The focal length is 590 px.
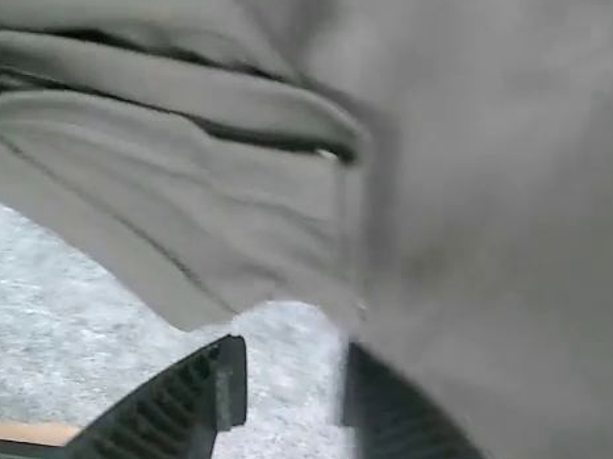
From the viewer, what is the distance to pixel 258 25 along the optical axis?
14.9cm

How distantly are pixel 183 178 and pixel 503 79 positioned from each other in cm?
9.0

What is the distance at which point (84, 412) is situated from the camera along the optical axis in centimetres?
22.6

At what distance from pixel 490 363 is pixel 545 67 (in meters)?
0.099

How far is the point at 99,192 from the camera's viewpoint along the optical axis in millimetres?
176

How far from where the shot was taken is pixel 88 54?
0.506 feet

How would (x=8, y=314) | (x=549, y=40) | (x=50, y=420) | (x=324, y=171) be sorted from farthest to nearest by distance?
1. (x=50, y=420)
2. (x=8, y=314)
3. (x=324, y=171)
4. (x=549, y=40)

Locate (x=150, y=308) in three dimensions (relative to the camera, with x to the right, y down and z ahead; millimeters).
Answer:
(-53, 27, 198)

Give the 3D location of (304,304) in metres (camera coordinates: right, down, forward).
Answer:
(-0.001, 0.025, 0.193)

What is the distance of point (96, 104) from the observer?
0.526 ft

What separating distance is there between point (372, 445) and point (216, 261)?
10.2cm

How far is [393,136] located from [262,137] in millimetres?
36

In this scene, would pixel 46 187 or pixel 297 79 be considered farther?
pixel 46 187

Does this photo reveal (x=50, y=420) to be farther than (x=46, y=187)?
Yes

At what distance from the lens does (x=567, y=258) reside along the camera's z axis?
17.8 cm

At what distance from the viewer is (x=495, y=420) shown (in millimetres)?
216

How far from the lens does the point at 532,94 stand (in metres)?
0.154

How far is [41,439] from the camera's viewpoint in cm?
23.8

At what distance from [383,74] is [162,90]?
5.8 cm

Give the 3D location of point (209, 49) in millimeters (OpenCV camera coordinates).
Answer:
(-25, -46, 153)

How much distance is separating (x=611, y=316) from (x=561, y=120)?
70 mm

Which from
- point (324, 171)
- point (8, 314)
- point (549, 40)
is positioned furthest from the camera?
point (8, 314)

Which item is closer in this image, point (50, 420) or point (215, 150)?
point (215, 150)
